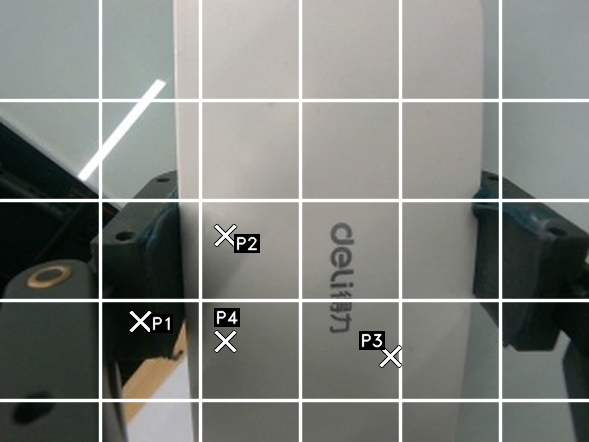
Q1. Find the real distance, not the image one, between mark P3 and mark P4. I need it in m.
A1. 0.04 m

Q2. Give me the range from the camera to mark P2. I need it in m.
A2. 0.09 m

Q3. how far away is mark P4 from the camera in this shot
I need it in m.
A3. 0.10 m

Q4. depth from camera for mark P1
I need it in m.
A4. 0.08 m

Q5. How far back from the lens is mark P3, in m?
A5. 0.10 m

